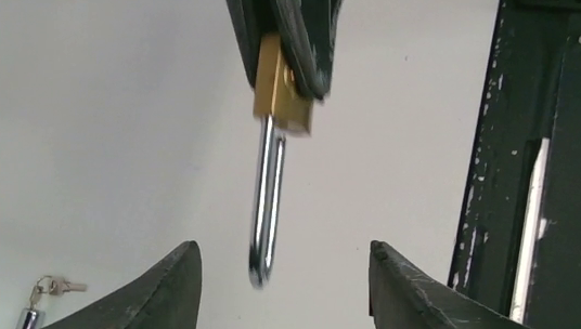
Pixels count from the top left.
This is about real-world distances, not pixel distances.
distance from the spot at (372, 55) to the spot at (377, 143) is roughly 97 mm
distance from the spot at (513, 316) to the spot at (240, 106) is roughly 323 mm
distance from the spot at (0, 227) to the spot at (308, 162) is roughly 344 mm
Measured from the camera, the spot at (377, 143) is 451 mm away.
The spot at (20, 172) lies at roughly 520 mm from the camera.
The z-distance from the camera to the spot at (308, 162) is 457 mm.
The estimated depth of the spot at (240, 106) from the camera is 493 mm.
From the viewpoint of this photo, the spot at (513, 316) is 374 mm away.
